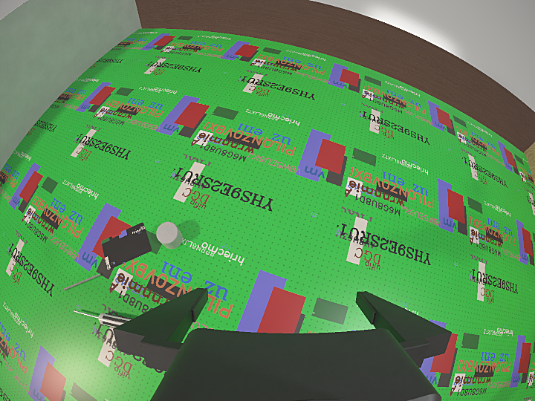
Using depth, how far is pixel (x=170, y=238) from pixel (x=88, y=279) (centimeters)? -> 16.8
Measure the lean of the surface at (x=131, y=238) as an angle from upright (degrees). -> 90
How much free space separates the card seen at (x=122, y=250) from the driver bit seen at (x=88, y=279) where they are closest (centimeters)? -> 1.6
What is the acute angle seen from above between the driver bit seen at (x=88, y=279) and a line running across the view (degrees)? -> 27
